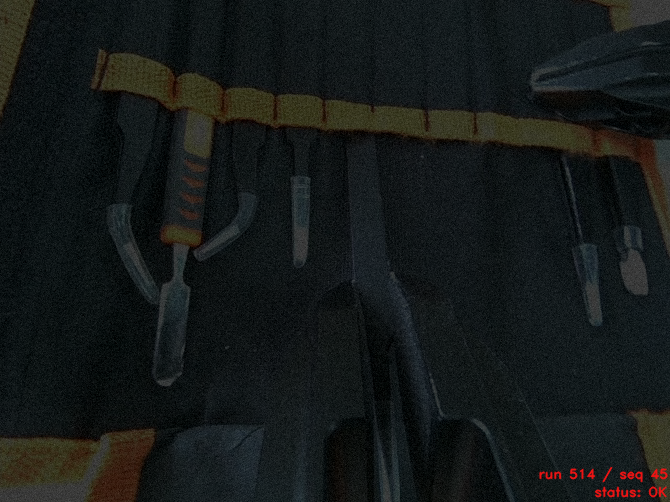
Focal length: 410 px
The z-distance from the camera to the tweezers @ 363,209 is 11.4 cm.
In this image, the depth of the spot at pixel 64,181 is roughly 9.7 cm.
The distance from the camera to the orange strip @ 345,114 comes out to 12.1 cm.
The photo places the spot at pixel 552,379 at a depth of 11.6 cm.
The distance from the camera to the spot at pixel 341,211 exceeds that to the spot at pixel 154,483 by 2.6 cm.
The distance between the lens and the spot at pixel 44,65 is 10.0 cm.
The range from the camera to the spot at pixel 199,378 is 9.7 cm.
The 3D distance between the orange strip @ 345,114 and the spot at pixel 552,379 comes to 9.6 cm.
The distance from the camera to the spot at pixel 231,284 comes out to 10.4 cm.
